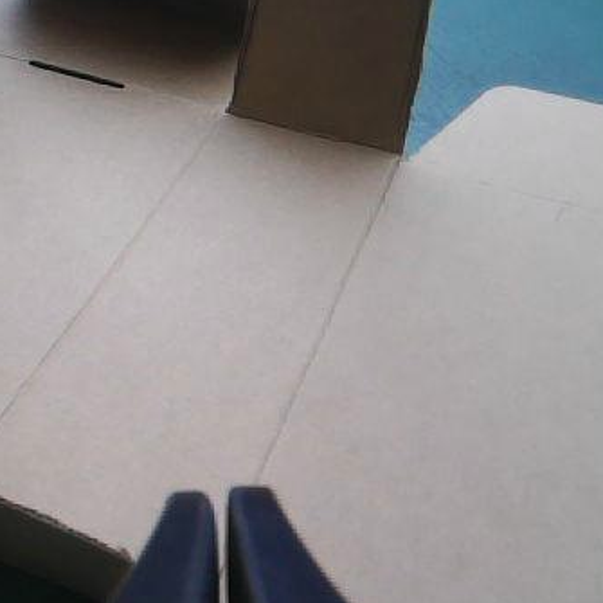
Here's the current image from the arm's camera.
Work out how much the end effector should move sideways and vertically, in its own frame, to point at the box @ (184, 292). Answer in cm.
Shift 1 cm to the left and 5 cm down.
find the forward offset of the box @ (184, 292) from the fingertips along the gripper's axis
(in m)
0.27 m forward.
